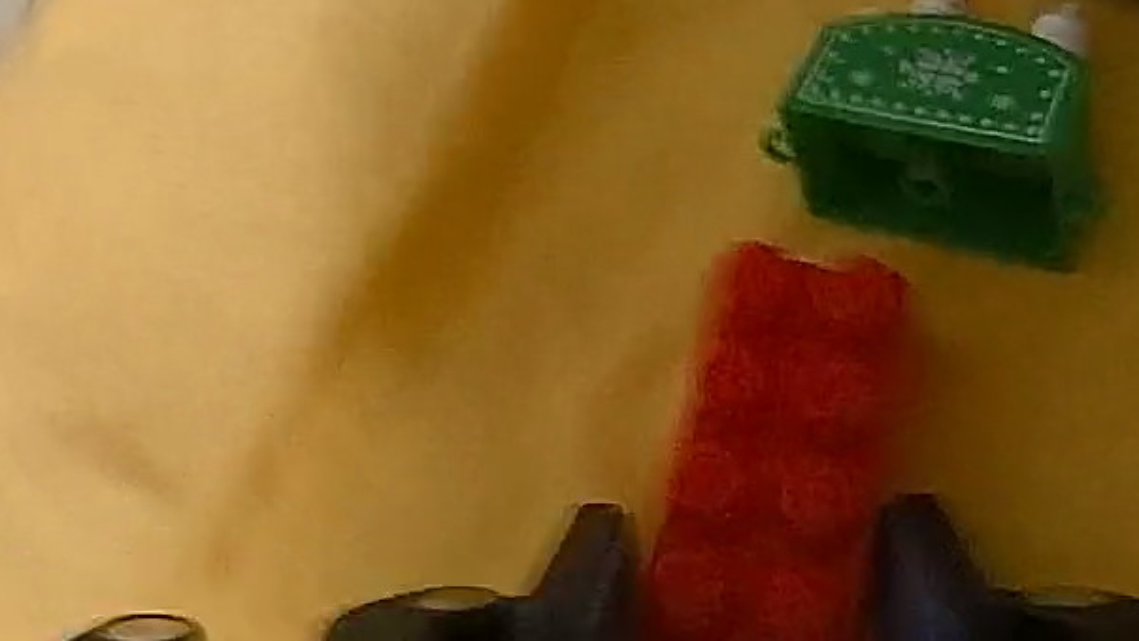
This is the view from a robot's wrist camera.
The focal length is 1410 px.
<question>Consider the yellow cloth at pixel (x=4, y=391). Is the green toy chest at pixel (x=938, y=136) to its right or its left in the image?</question>
<answer>right</answer>
<question>Based on the photo, is the green toy chest at pixel (x=938, y=136) too wide to grip with fingers that open to 10 millimetres? Return a boolean.</question>
<answer>True</answer>
<question>Looking at the picture, would you say the yellow cloth at pixel (x=4, y=391) is left or right of the red studded brick at pixel (x=787, y=391)?</question>
<answer>left</answer>
